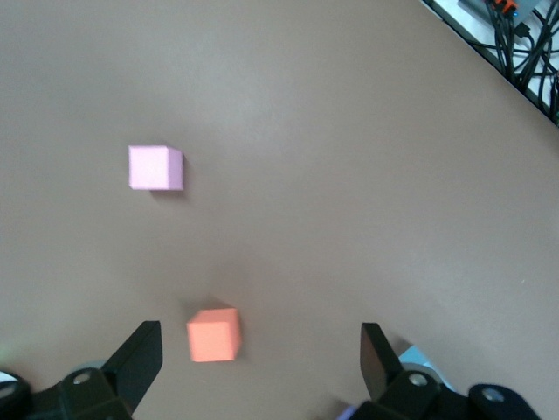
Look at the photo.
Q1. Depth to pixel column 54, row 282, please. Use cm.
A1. 59.3 centimeters

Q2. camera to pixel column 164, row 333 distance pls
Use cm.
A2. 58.2 centimeters

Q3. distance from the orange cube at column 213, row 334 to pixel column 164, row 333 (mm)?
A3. 127 millimeters

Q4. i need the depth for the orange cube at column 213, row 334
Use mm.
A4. 507 millimeters

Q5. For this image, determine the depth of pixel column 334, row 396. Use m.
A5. 0.564 meters

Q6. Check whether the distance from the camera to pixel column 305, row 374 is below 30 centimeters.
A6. nope

